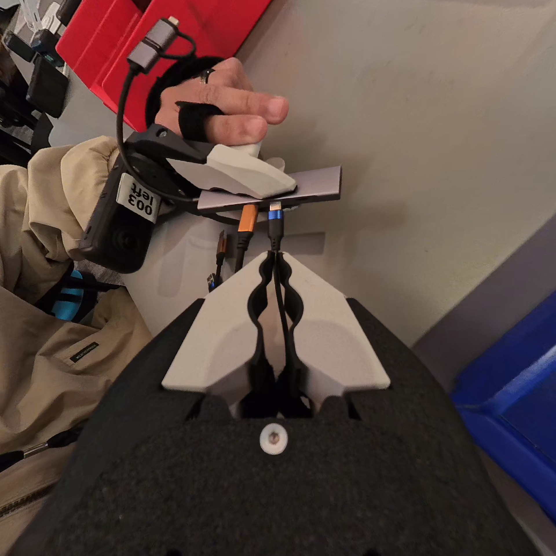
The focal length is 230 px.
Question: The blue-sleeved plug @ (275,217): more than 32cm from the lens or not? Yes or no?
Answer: no

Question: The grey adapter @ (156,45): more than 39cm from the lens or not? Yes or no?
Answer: no

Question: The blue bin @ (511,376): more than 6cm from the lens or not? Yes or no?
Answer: yes

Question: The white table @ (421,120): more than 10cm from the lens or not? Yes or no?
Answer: yes

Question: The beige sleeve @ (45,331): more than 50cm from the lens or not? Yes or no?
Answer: no

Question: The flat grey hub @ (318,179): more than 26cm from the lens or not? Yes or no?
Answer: no

